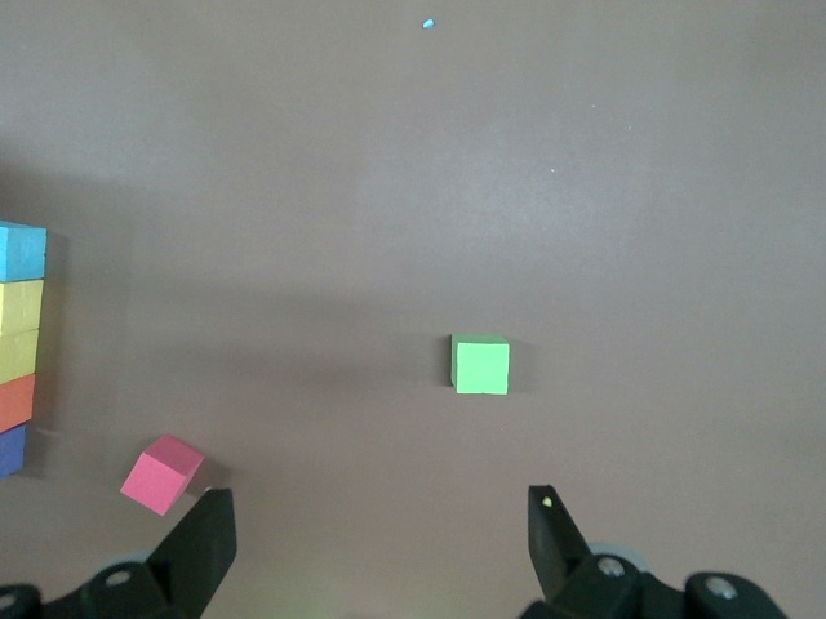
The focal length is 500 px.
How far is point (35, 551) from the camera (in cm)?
67.0
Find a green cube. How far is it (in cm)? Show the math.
Pixel: (480, 364)
Edge pixels: (451, 364), (509, 364)
Size in the image = 509 - 451 = 58 px
Real size ~ 6.6 cm
Distance from the camera = focal length * real size / size in the image = 500 * 6.6 / 58 = 56.9 cm
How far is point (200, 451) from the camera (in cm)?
64.9
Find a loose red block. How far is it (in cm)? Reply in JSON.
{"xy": [163, 473], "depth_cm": 59.2}
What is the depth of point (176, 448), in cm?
63.2
